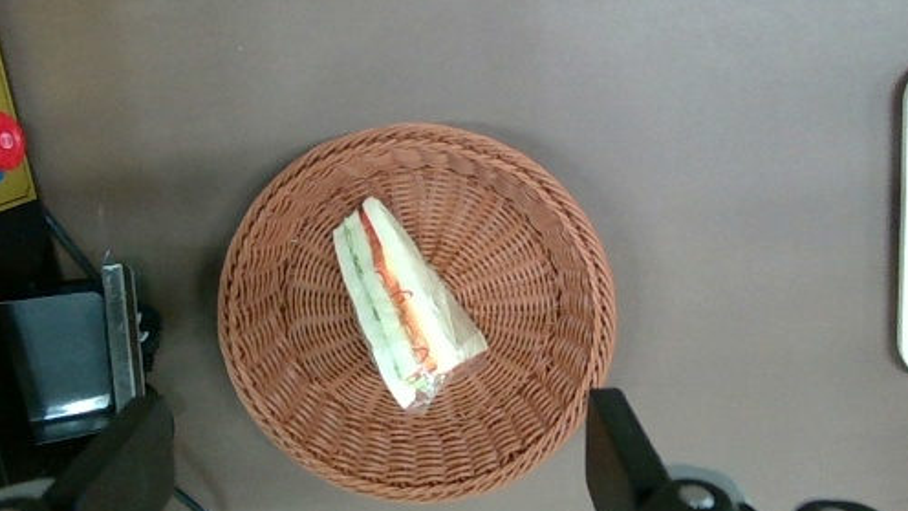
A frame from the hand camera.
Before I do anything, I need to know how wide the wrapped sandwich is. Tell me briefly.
The wrapped sandwich is roughly 2.6 inches across.
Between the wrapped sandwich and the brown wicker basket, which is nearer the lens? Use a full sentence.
Of the brown wicker basket and the wrapped sandwich, the camera is closer to the wrapped sandwich.
